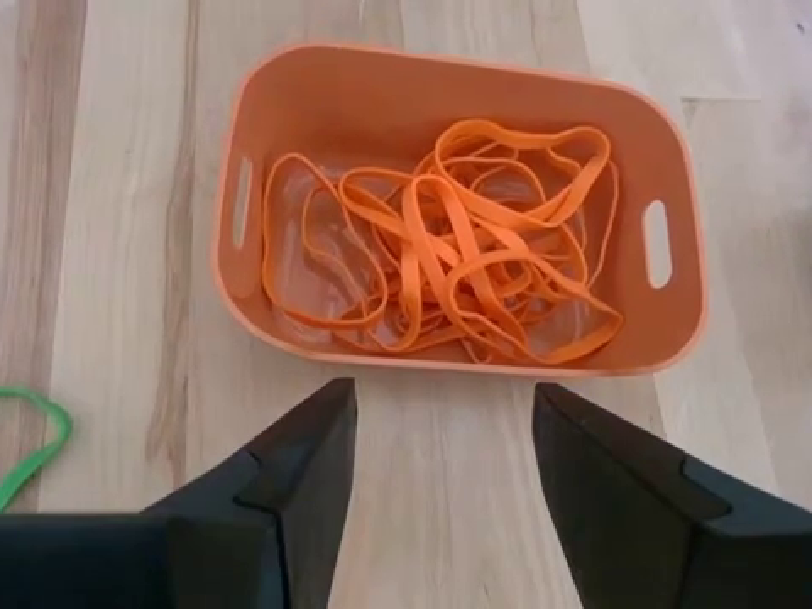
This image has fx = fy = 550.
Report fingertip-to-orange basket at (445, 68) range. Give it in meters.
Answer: 0.13
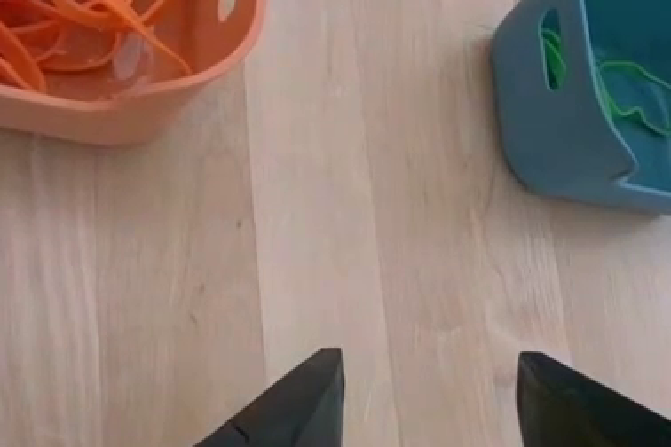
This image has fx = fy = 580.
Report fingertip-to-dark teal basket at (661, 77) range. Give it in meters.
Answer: 0.29
